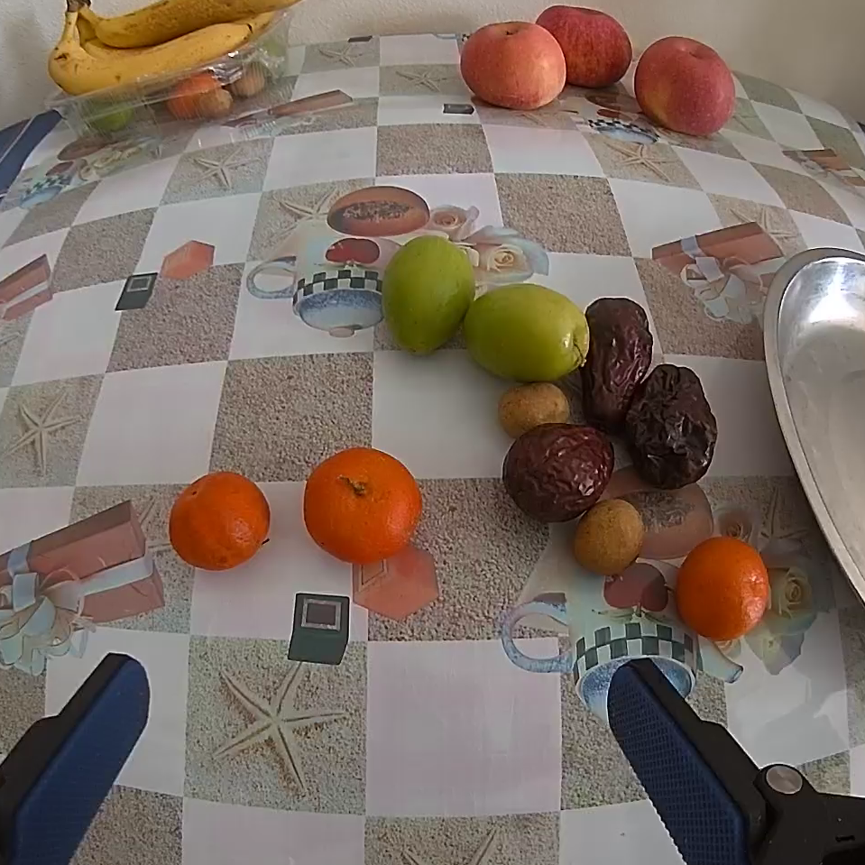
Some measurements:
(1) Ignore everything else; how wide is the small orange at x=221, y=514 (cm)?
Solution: 3.5 cm.
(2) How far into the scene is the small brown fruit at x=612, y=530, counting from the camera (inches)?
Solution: 6.9 in.
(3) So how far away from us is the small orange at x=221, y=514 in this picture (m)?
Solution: 0.180 m.
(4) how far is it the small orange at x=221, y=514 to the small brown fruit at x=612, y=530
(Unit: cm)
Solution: 13.1 cm.
